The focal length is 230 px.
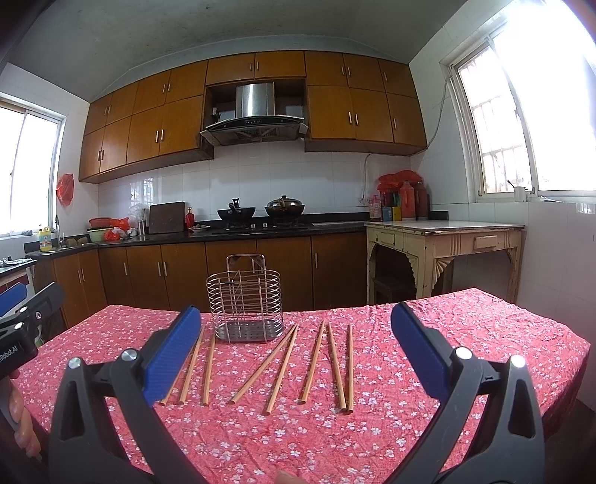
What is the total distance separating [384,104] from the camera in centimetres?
162.6

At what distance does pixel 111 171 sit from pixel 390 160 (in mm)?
2786

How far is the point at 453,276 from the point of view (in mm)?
1523

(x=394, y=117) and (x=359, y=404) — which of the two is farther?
(x=394, y=117)

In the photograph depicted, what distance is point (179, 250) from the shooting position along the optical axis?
1.471 meters

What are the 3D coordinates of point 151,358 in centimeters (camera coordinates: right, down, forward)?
(-5.3, 4.2, 6.4)

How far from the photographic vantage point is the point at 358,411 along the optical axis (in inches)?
8.68

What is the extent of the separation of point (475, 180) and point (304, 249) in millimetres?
1383

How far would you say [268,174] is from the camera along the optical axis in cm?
199.2

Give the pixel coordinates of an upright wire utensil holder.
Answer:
(244, 309)

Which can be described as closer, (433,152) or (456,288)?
(456,288)

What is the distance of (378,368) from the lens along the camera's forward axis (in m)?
0.305

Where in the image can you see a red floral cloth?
(446, 334)

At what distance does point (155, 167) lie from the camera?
1840 mm

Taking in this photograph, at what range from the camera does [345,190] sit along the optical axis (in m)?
2.050

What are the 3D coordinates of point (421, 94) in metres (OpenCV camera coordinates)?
(1.158, -1.388, 1.564)

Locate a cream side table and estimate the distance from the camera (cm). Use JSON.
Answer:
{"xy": [446, 234], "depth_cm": 76.4}

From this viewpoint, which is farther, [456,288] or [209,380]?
[456,288]

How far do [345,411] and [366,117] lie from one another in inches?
76.92

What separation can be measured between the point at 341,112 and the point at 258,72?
802 millimetres
